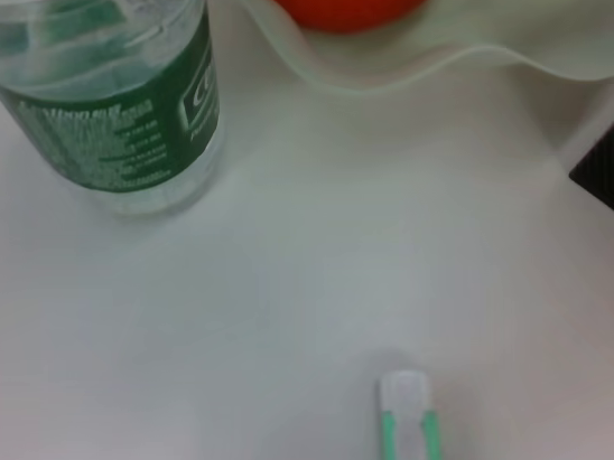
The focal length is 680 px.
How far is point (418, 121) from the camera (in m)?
0.24
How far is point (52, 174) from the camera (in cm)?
23.7
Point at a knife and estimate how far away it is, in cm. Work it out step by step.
Location: (408, 422)
Endpoints: (381, 426), (438, 423)
Size in pixels = sqrt((438 - 381)^2 + (426 - 423)^2) = 57 px
Actual size ≈ 1.6 cm
Distance = focal length * actual size / size in pixels = 680 * 1.6 / 57 = 19.1 cm
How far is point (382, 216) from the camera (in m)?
0.23
